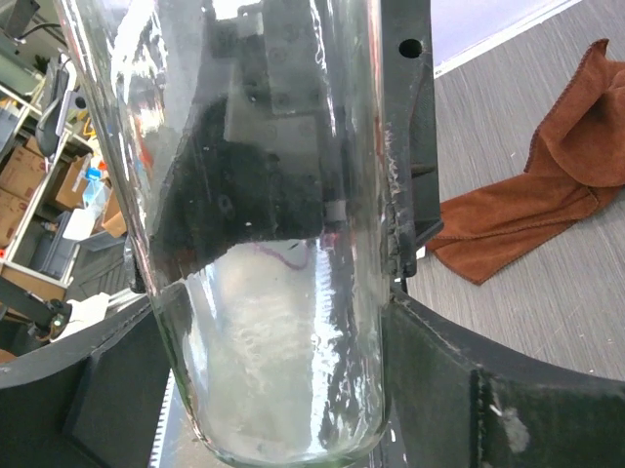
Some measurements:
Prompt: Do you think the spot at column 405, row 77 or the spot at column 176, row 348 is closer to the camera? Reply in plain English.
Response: The spot at column 176, row 348 is nearer the lens.

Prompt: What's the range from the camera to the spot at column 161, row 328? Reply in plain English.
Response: Roughly 108 millimeters from the viewpoint.

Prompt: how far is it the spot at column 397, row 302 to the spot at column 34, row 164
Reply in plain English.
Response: It's about 4245 millimeters.

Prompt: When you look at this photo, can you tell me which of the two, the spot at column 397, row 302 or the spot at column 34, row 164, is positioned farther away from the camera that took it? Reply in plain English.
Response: I think the spot at column 34, row 164.

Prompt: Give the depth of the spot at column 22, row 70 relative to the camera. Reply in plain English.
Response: Maybe 3761 millimeters.

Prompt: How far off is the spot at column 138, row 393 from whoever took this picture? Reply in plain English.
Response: Roughly 103 millimeters.

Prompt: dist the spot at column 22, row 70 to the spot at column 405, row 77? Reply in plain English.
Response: I'd say 4779 millimeters.

